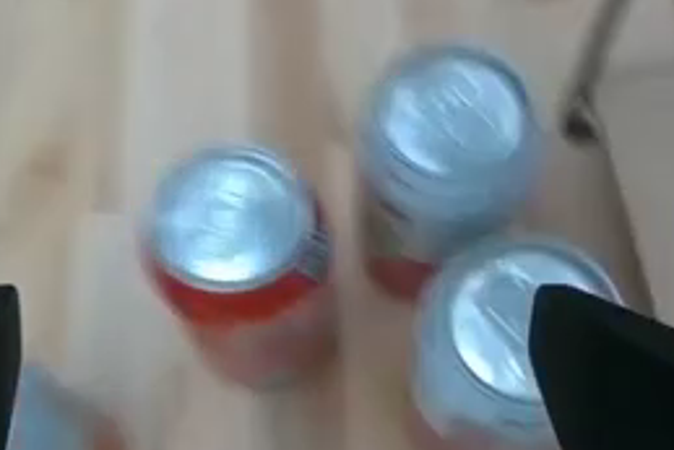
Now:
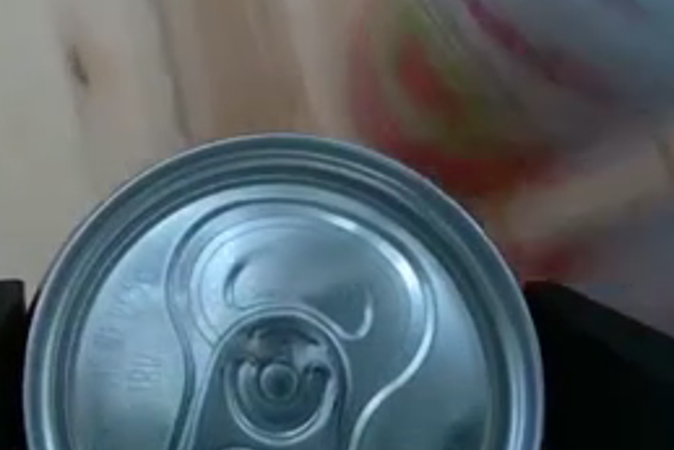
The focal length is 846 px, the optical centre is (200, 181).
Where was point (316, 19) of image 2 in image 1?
[356, 190]
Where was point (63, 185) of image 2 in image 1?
hidden
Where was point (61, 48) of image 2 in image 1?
hidden
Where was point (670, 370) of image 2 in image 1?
on the gripper
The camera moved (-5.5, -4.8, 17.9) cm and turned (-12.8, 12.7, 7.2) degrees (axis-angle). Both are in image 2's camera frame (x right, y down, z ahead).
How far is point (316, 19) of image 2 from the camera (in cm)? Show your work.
Match in image 1: (356, 190)
Lens distortion: small
Corrected for the turn = (356, 190) rotated by (12.8, -12.7, -7.2) degrees = (156, -9)
Disparity in x = 156 - 316 = -160 px
Pixels from centre = 156 - 200 = -44 px
Depth = (focal length · move right - pixels from centre · move ahead) / disparity = (846 · (-5.5) - (-44) · 17.9) / (-160) = (-4653 - (-787.6)) / (-160) = -3865.4 / (-160) = 24.2 cm
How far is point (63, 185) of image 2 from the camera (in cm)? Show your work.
Match in image 1: hidden, so can't triangulate
Depth ≈ 22.6 cm
